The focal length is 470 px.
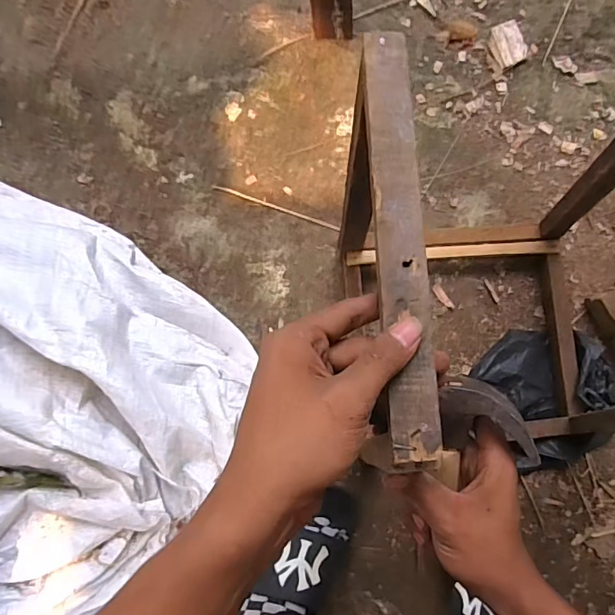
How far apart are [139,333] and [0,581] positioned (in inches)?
12.10

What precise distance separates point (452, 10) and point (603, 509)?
76.3 cm

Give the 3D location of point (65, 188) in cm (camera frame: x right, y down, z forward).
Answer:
(-31.3, -14.8, 72.7)

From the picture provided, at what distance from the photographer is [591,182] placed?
0.48 meters

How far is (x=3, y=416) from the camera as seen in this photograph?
525 millimetres

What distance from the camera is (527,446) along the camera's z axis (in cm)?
27.9

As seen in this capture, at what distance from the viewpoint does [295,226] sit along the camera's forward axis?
0.68 metres

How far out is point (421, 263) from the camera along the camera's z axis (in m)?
0.27

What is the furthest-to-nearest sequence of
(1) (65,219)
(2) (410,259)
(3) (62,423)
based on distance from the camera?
(1) (65,219)
(3) (62,423)
(2) (410,259)

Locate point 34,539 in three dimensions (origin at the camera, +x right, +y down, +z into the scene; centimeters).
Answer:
(-29.9, 26.4, 54.4)

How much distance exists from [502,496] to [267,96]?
0.65 m

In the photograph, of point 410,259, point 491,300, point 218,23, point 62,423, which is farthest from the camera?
point 218,23

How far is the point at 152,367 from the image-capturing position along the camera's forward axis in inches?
23.36

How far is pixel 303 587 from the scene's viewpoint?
1.565 ft

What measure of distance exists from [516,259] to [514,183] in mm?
120

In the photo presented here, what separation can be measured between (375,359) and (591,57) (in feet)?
2.46

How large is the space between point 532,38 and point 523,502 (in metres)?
0.69

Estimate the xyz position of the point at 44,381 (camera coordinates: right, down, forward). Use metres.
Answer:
(-0.283, 0.090, 0.568)

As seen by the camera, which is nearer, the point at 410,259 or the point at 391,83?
the point at 410,259

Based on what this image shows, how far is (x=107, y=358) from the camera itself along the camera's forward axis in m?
0.55

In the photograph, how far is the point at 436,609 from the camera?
518 mm

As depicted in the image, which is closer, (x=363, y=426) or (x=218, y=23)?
(x=363, y=426)

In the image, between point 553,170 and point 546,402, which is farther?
point 553,170
